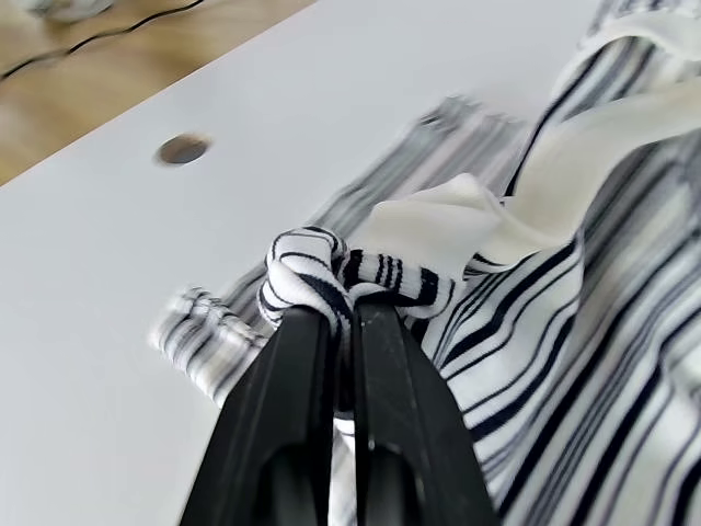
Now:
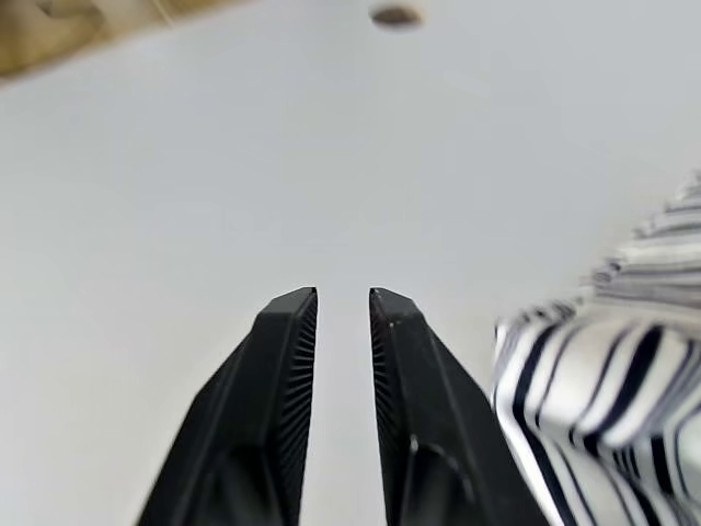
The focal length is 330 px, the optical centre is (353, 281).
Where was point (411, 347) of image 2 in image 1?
on the gripper
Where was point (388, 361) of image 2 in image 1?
on the gripper
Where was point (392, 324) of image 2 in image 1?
on the gripper
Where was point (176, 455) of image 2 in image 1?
on the gripper
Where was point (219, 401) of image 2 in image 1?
on the gripper
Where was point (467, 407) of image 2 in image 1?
on the gripper
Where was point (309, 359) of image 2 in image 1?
on the gripper
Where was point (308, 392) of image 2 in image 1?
on the gripper
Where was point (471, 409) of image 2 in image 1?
on the gripper
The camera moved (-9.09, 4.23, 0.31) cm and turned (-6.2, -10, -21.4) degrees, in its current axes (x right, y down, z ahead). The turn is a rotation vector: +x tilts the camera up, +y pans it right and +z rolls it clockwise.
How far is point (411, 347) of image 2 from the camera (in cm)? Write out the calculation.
Same point in image 1: it moves with the camera, so can't triangulate
Estimated depth ≈ 6.5 cm
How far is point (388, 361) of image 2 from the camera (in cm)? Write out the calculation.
Same point in image 1: it moves with the camera, so can't triangulate
Estimated depth ≈ 6.6 cm
